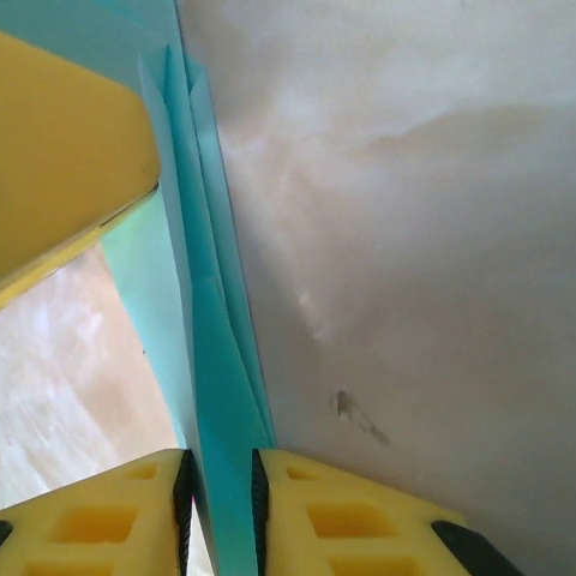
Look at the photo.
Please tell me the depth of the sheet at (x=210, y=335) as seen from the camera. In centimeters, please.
Roughly 9.3 cm.
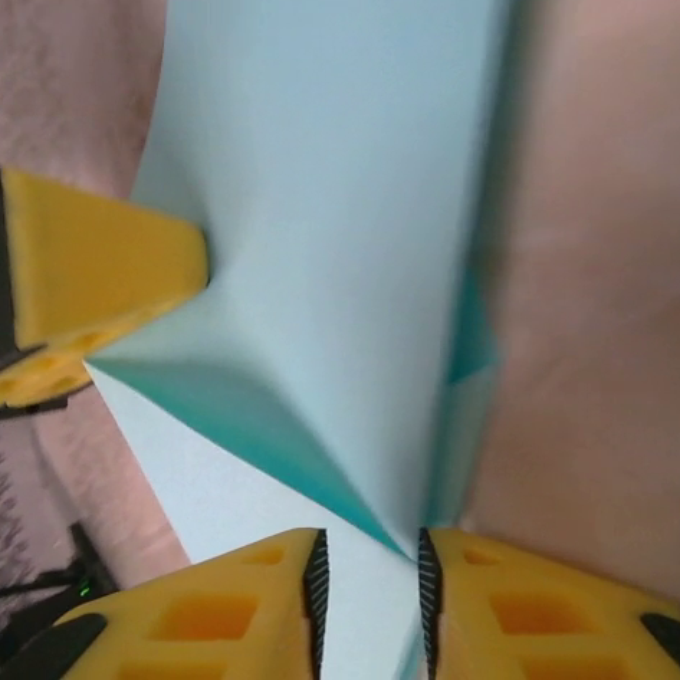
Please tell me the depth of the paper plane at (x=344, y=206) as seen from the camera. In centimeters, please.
Roughly 10.0 cm.
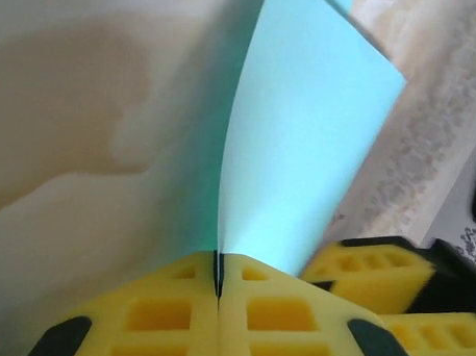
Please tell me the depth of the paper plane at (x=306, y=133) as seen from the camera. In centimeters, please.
Roughly 11.7 cm.
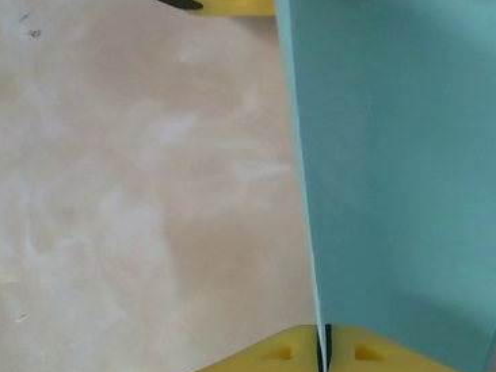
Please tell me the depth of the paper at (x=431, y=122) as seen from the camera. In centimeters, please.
Roughly 12.7 cm.
